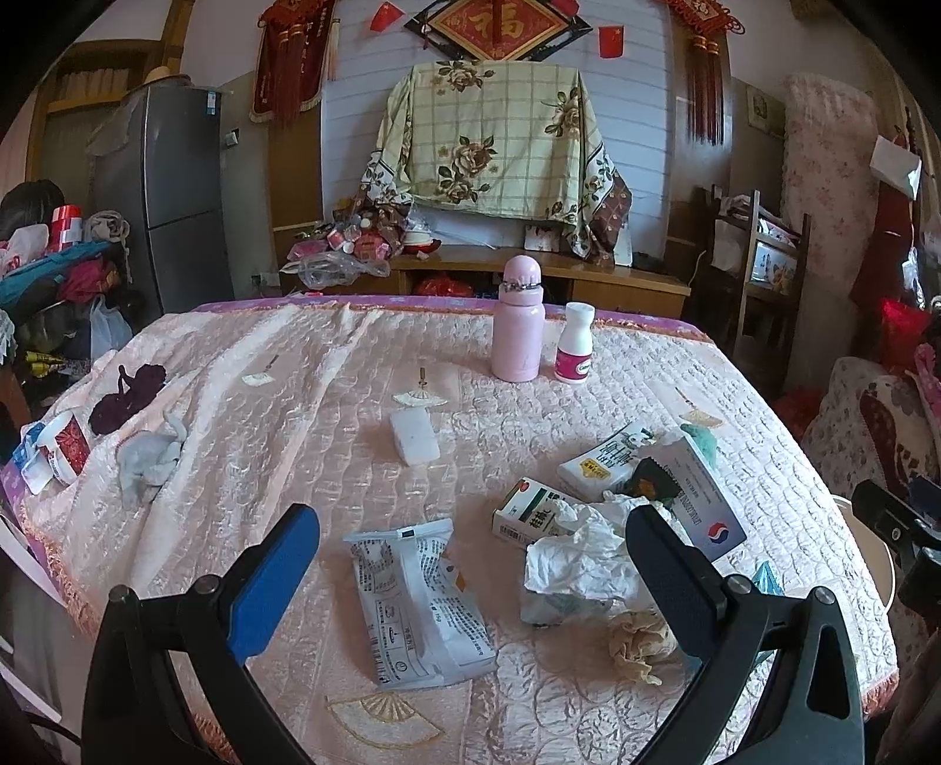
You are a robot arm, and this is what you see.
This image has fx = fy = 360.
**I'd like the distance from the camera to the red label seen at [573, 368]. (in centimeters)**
48.4 cm

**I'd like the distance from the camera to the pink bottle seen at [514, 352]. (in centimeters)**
47.4 cm

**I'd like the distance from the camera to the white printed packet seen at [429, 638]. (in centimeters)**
18.5 cm

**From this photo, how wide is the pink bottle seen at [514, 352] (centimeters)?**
6.7 cm

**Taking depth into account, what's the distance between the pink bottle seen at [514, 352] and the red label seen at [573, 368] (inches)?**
3.4 in

